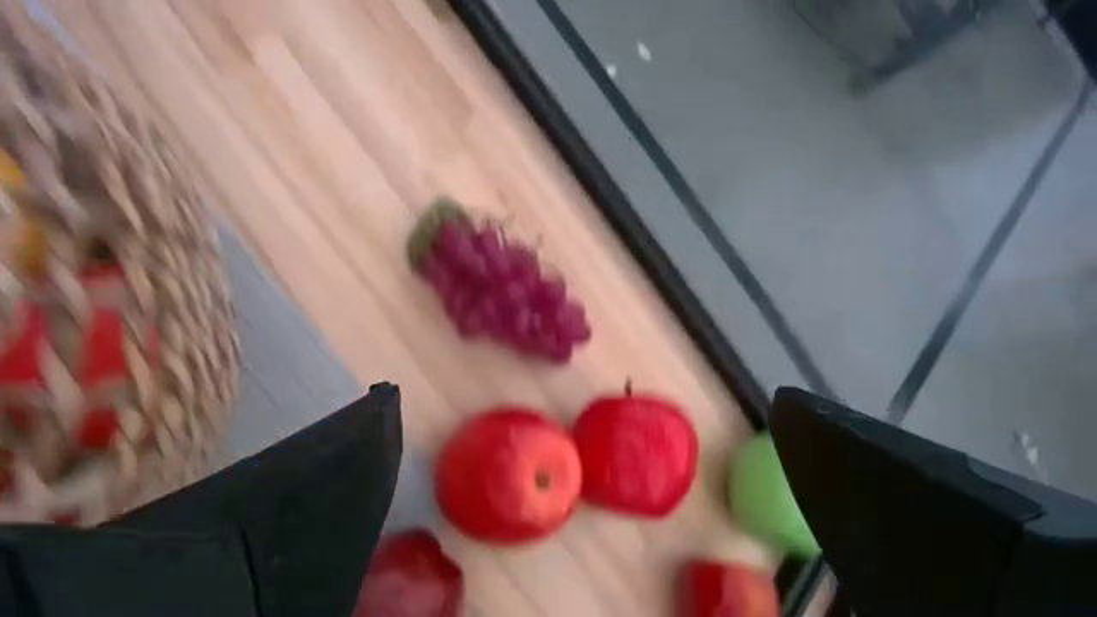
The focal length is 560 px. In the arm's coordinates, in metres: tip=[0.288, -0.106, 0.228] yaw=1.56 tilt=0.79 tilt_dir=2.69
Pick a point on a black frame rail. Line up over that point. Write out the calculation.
Black frame rail: pixel (612, 191)
Spot straight below the gripper: (396, 473)
Error right in the image ≈ 0.148 m
Error up in the image ≈ 0.220 m
Image right, in the arm's axes = (cos(yaw), sin(yaw)) = (cos(1.56), sin(1.56)) = (0.011, 1.000)
Image up, in the arm's axes = (-sin(yaw), cos(yaw)) = (-1.000, 0.011)
Move = error right · image right + error up · image up = 0.148 · (0.011, 1.000) + 0.220 · (-1.000, 0.011) = (-0.218, 0.150) m
New position = tip + move = (0.288, -0.106) + (-0.218, 0.150) = (0.070, 0.044) m
Length of the move = √((-0.218)² + 0.150²) = 0.265 m
Lined up before moving (within 0.02 m)? 0.265 ≥ 0.02, so no
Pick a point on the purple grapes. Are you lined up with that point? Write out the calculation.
Purple grapes: pixel (497, 287)
Spot straight below the gripper: (396, 473)
Error right in the image ≈ 0.042 m
Error up in the image ≈ 0.105 m
Image right, in the arm's axes = (cos(yaw), sin(yaw)) = (cos(1.56), sin(1.56)) = (0.011, 1.000)
Image up, in the arm's axes = (-sin(yaw), cos(yaw)) = (-1.000, 0.011)
Move = error right · image right + error up · image up = 0.042 · (0.011, 1.000) + 0.105 · (-1.000, 0.011) = (-0.105, 0.043) m
New position = tip + move = (0.288, -0.106) + (-0.105, 0.043) = (0.183, -0.063) m
Length of the move = √((-0.105)² + 0.043²) = 0.113 m
Lined up (within 0.02 m)? 0.113 ≥ 0.02, so no
